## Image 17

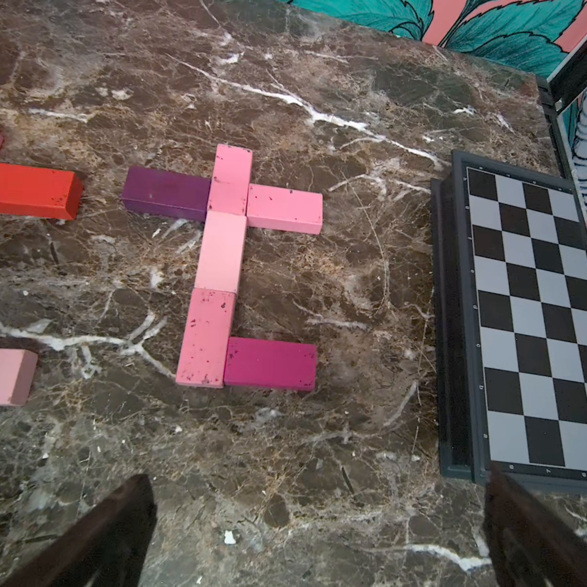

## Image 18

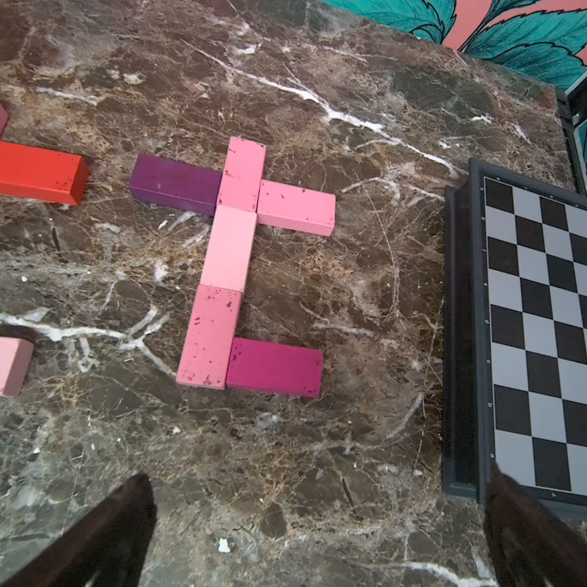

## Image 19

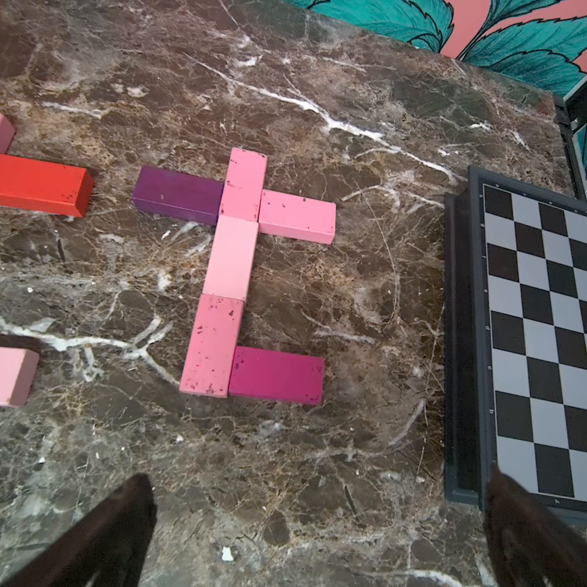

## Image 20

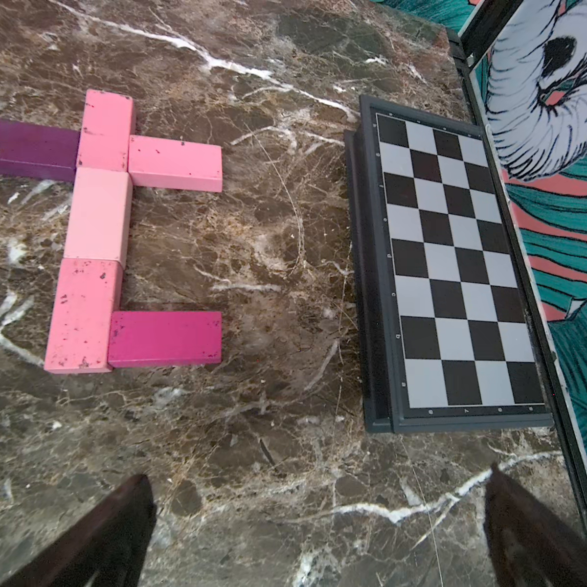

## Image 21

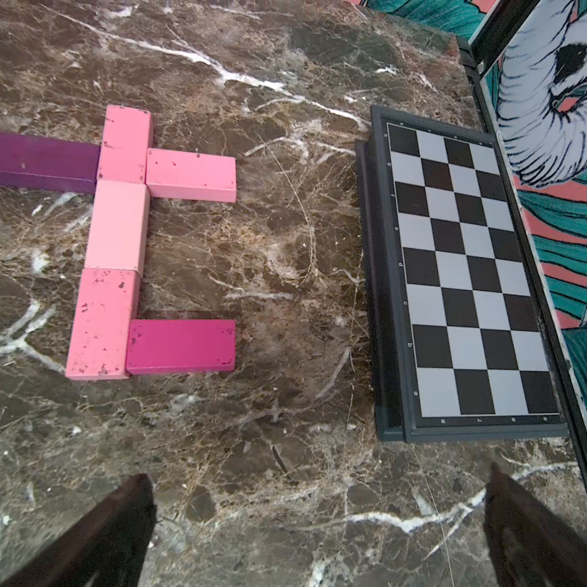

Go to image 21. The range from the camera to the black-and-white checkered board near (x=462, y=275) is 249 mm.
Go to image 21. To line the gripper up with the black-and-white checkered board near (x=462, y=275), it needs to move 108 mm right.
